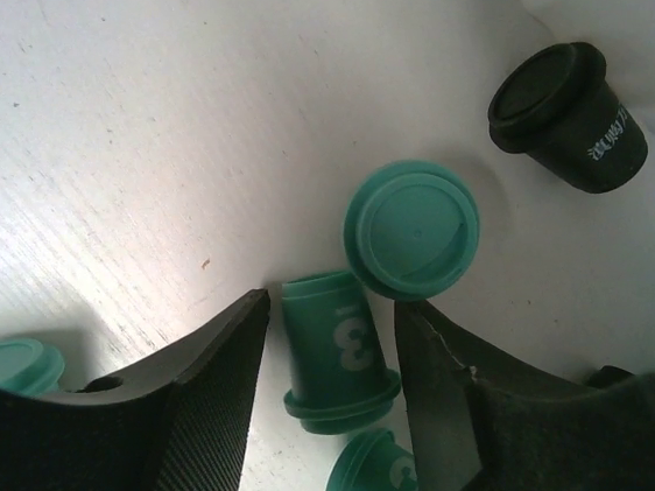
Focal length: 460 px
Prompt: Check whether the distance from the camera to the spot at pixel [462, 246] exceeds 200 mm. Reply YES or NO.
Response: NO

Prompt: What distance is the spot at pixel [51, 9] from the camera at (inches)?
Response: 5.1 in

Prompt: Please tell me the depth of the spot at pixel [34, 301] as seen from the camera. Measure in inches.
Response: 5.6 in

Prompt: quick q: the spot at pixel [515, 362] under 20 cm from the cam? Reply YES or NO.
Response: YES

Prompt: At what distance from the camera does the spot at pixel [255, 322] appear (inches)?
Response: 5.1 in

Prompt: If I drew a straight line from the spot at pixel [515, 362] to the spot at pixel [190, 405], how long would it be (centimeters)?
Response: 5.9 cm

